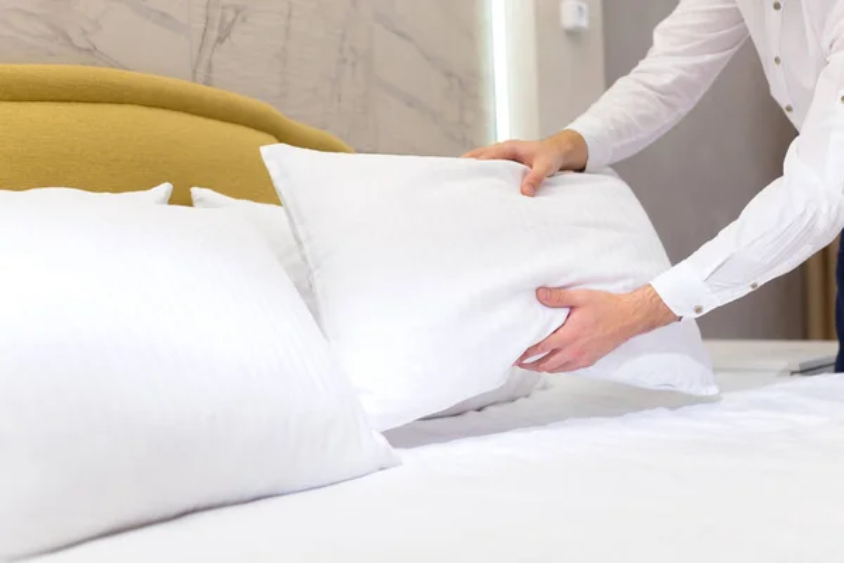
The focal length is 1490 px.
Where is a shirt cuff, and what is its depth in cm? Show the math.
Position in the image: (685, 292)
Edge pixels: (657, 276), (711, 310)
Span in the image = √((711 - 657)² + (310 - 276)²) = 64 px
Actual span ≈ 8.5 cm
Depth = focal length × actual span / span in the image = 1490 × 8.5 / 64 = 197.9 cm
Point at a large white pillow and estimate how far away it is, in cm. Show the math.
Position in the image: (466, 272)
Edge pixels: (297, 238), (698, 331)
Span in the image = √((698 - 297)² + (331 - 238)²) = 412 px
Actual span ≈ 52.9 cm
Depth = focal length × actual span / span in the image = 1490 × 52.9 / 412 = 191.3 cm
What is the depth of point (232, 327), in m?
1.66
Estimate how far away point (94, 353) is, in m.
1.53
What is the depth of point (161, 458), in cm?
153.8
